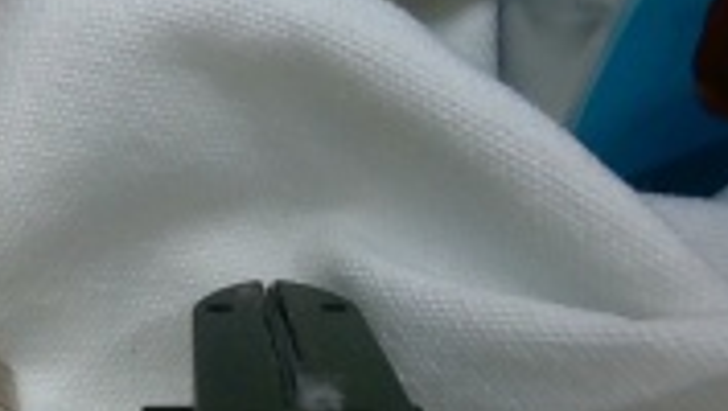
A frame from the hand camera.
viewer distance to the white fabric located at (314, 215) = 4.5 inches
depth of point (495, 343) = 3.9 inches
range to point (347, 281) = 4.2 inches
